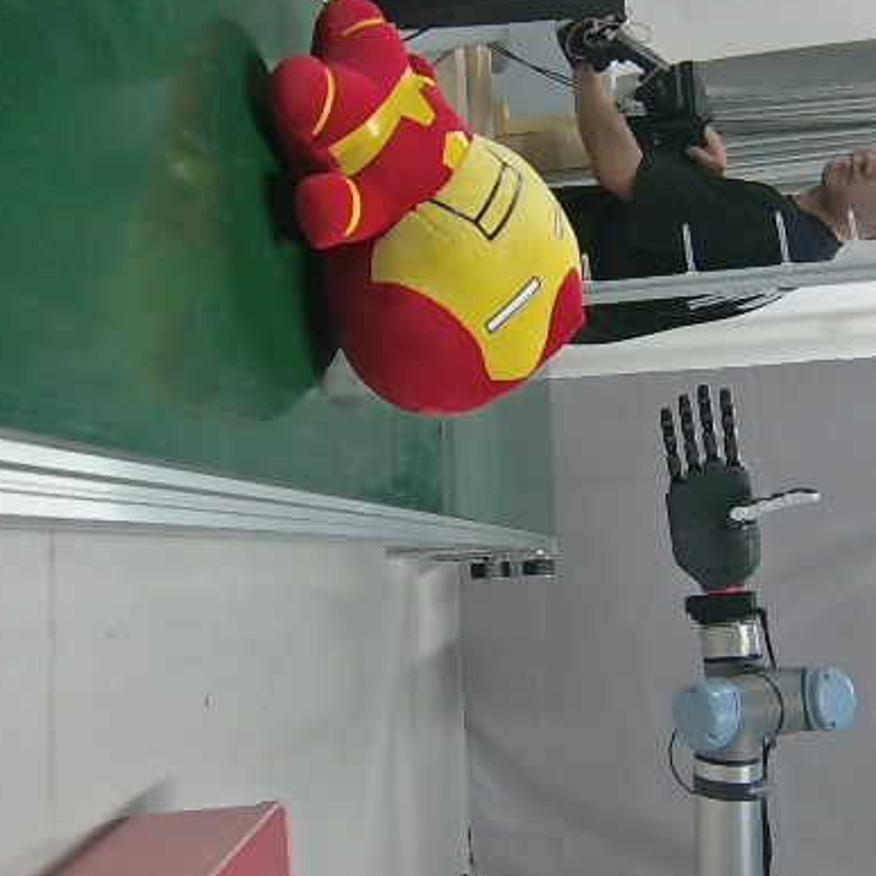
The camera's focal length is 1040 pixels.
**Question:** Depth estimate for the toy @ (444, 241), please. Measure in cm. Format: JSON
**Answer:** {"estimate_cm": 45.2}

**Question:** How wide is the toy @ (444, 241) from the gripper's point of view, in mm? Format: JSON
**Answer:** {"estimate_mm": 96}

